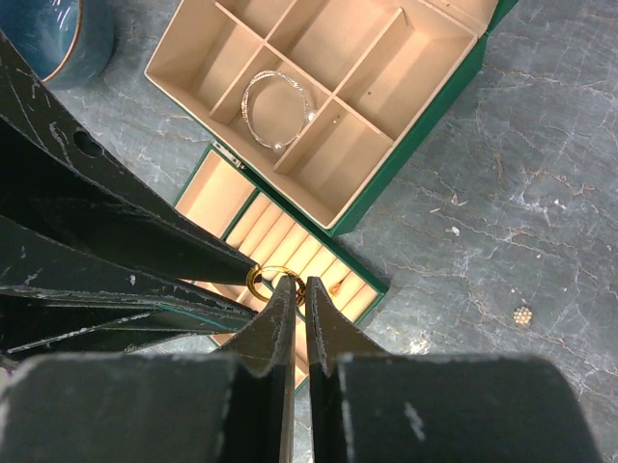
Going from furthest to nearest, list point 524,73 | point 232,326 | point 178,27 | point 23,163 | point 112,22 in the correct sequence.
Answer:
point 112,22 > point 178,27 > point 524,73 > point 232,326 > point 23,163

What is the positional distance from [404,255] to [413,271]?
0.016 metres

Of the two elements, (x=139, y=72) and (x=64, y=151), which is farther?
(x=139, y=72)

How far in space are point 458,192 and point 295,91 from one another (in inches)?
6.65

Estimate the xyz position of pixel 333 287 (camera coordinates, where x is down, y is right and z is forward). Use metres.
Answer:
(0.048, 0.023, 0.328)

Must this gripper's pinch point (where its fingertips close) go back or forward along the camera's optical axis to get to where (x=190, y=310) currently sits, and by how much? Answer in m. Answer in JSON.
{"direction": "back", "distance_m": 0.022}

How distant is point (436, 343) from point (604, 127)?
20.5 cm

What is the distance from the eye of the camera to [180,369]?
0.033 meters

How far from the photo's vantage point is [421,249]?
1.049 ft

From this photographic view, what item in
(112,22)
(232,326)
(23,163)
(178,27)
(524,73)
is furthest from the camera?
(112,22)

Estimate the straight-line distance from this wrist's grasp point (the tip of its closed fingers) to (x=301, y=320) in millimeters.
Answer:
51

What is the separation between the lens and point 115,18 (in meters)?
0.424

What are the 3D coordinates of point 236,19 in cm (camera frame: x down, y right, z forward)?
(-18.7, -6.3, 33.0)

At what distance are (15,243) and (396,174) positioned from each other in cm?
27.7

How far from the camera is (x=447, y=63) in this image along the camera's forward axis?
297 mm

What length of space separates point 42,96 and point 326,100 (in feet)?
0.746

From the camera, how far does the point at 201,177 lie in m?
0.375

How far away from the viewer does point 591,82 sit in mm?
269

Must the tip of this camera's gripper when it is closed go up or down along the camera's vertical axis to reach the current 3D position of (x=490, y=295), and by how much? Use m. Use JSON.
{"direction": "down", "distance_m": 0.030}

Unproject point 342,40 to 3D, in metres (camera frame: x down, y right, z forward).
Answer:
(-0.167, 0.031, 0.327)

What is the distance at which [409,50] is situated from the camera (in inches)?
12.10

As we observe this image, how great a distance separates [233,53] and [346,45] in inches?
4.50

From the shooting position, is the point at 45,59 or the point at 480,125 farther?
the point at 45,59

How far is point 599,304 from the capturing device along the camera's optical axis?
276 mm

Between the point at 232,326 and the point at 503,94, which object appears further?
the point at 503,94

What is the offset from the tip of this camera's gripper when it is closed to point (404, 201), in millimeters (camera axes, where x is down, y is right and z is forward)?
(-47, 84, 173)

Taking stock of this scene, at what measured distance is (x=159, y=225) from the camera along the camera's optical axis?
128 millimetres
